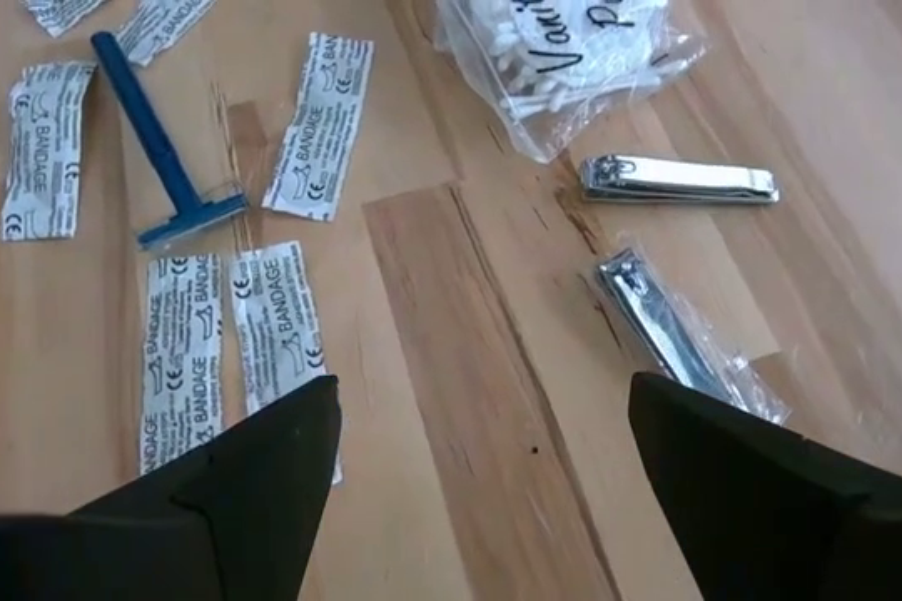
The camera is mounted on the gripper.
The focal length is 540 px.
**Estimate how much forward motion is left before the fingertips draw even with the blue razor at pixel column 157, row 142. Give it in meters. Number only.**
0.117

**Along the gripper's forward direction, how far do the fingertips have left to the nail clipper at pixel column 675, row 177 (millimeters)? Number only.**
117

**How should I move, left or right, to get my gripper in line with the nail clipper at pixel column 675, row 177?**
right

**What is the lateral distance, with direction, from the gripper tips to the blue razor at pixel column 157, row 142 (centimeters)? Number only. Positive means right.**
-12.0

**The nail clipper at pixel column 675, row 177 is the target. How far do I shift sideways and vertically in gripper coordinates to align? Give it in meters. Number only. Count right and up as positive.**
(0.079, 0.026)

